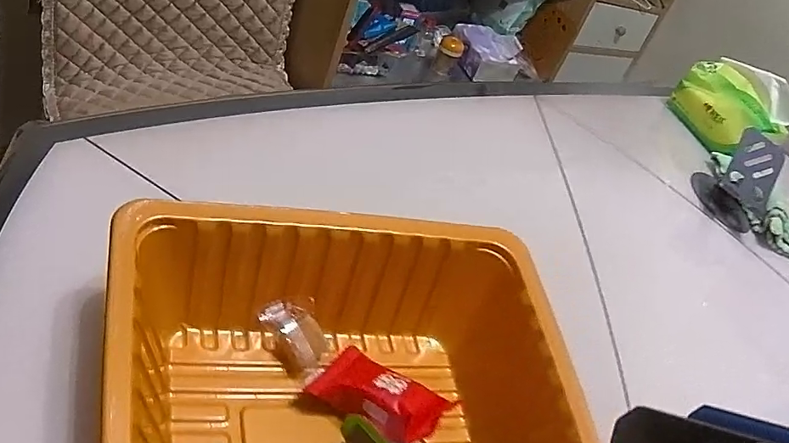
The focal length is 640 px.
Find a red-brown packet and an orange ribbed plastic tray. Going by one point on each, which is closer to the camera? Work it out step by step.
Red-brown packet: pixel (401, 407), depth ≈ 29.2 cm
Orange ribbed plastic tray: pixel (443, 304), depth ≈ 34.7 cm
Comparison: 29.2 < 34.7
Answer: red-brown packet
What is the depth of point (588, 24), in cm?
116.4
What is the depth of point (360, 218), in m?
0.310
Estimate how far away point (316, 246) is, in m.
0.307
